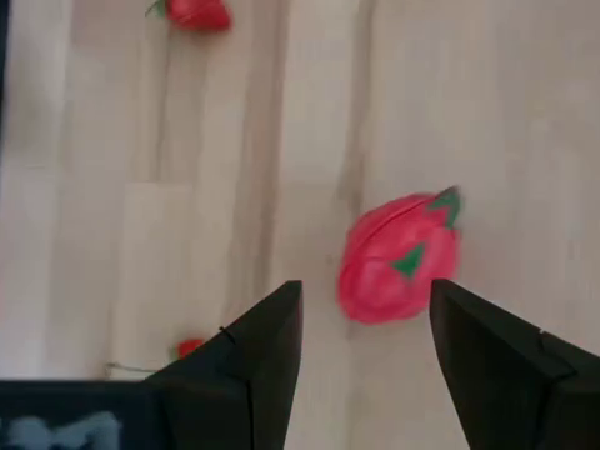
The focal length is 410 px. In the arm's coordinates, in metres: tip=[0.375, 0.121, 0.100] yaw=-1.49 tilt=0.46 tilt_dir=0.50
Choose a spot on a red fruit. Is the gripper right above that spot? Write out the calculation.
Red fruit: pixel (401, 251)
Where the gripper would land: (382, 282)
Gap right in the image ≈ 0.008 m
Gap up in the image ≈ 0.012 m
Image right, in the arm's axes = (cos(yaw), sin(yaw)) = (cos(-1.49), sin(-1.49)) = (0.081, -0.997)
Image up, in the arm's axes = (-sin(yaw), cos(yaw)) = (0.997, 0.081)
Move = gap right × image right + gap up × image up = 0.008 × (0.081, -0.997) + 0.012 × (0.997, 0.081) = (0.013, -0.007) m
Goal = tip + move = (0.375, 0.121) + (0.013, -0.007) = (0.388, 0.114) m
Length of the move = √(0.013² + (-0.007)²) = 0.015 m
Lined up (within 0.02 m)? 0.015 < 0.02, so yes
